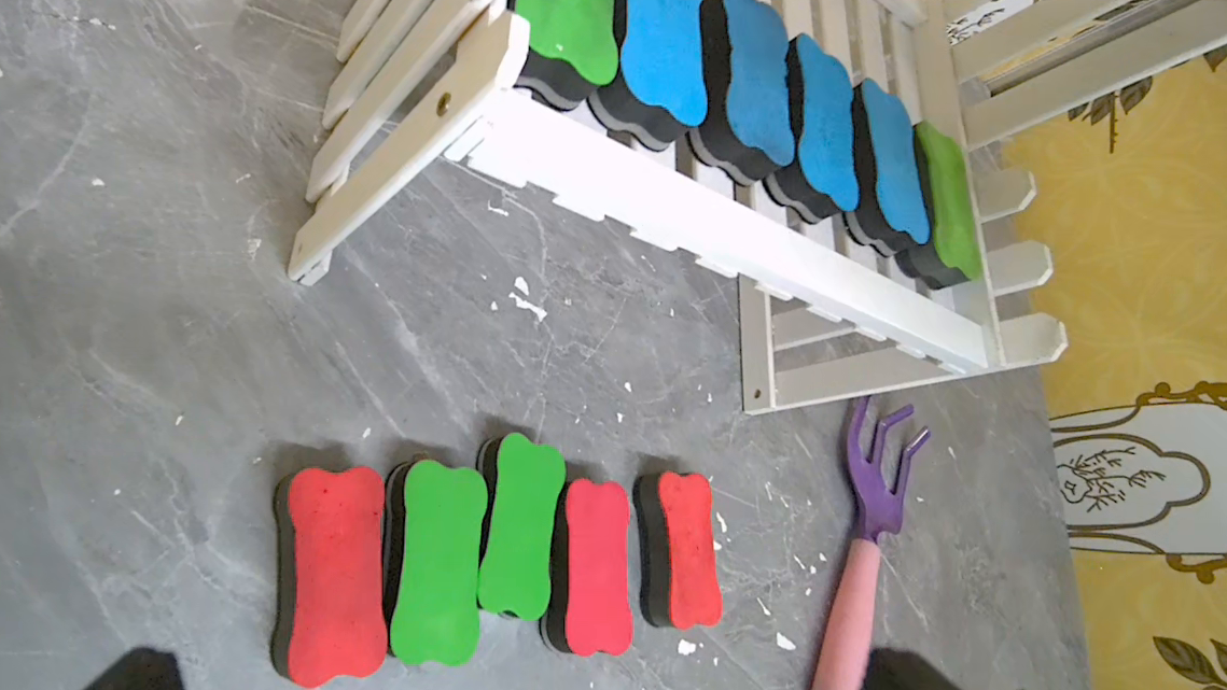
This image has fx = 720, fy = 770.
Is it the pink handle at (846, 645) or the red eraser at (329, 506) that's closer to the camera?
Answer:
The red eraser
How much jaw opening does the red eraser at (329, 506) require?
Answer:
3.7cm
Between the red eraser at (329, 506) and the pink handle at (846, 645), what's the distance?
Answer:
32.0cm
